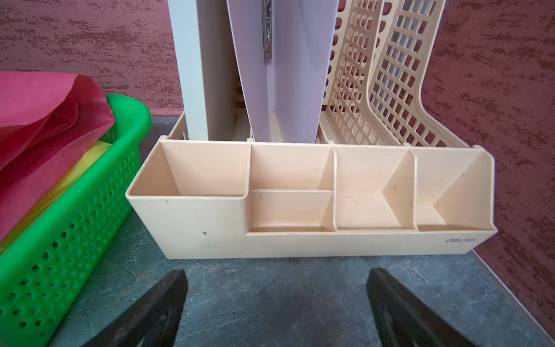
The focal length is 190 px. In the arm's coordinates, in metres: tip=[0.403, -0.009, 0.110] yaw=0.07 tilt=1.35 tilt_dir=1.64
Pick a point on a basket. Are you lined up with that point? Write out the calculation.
Basket: pixel (75, 240)
Where the gripper would land if lowered straight down: (271, 340)
Offset right in the picture ~ -0.154 m
Offset up in the picture ~ 0.041 m
Picture right, in the arm's axes = (cos(yaw), sin(yaw)) = (cos(0.07), sin(0.07)) = (0.998, 0.070)
Picture up, in the arm's axes = (-sin(yaw), cos(yaw)) = (-0.070, 0.998)
Move = offset right * picture right + offset up * picture up = -0.154 * (0.998, 0.070) + 0.041 * (-0.070, 0.998) = (-0.157, 0.030) m
New position = tip + move = (0.403, -0.009) + (-0.157, 0.030) = (0.246, 0.021) m
Length of the move = sqrt((-0.157)**2 + 0.030**2) = 0.160 m
Lined up (within 0.02 m)? 0.160 >= 0.02, so no
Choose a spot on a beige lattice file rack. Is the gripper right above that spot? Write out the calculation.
Beige lattice file rack: pixel (300, 210)
Where the gripper would land if lowered straight down: (271, 340)
Offset right in the picture ~ 0.027 m
Offset up in the picture ~ 0.090 m
Picture right, in the arm's axes = (cos(yaw), sin(yaw)) = (cos(0.07), sin(0.07)) = (0.998, 0.070)
Picture up, in the arm's axes = (-sin(yaw), cos(yaw)) = (-0.070, 0.998)
Move = offset right * picture right + offset up * picture up = 0.027 * (0.998, 0.070) + 0.090 * (-0.070, 0.998) = (0.021, 0.092) m
New position = tip + move = (0.403, -0.009) + (0.021, 0.092) = (0.424, 0.083) m
Length of the move = sqrt(0.021**2 + 0.092**2) = 0.094 m
Lined up (within 0.02 m)? 0.094 >= 0.02, so no
